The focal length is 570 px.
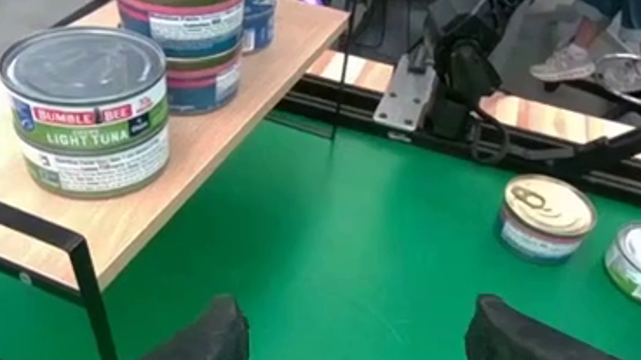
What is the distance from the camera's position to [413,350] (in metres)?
0.438

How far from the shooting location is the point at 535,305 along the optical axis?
0.492m

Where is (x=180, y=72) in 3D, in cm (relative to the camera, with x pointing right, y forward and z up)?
(-9.1, 36.7, 6.9)

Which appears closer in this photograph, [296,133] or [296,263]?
[296,263]

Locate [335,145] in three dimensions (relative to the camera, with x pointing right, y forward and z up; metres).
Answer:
(0.016, 0.653, 0.039)

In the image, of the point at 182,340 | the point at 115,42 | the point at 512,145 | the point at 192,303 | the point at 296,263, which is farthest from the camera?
the point at 512,145

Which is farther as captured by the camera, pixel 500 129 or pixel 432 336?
pixel 500 129

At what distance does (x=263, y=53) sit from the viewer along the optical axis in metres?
0.481

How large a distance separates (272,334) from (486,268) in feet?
0.703

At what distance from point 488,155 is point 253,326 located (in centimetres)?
35.2

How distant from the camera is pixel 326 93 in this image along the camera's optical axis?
0.725 meters

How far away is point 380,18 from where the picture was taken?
2.509 metres

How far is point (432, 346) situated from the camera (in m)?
0.444

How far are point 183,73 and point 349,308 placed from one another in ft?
0.753

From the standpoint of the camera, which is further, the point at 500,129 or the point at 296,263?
the point at 500,129

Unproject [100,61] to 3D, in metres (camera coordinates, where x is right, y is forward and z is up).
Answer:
(-0.119, 0.306, 0.063)

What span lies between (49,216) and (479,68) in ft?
1.463

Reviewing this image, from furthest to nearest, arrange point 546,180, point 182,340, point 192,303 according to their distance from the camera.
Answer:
point 546,180
point 192,303
point 182,340

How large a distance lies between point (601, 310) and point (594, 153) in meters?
0.187

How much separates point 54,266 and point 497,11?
0.479m

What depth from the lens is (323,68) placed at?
0.766 metres

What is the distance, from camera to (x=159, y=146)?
0.322 meters

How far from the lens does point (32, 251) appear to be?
0.905 ft
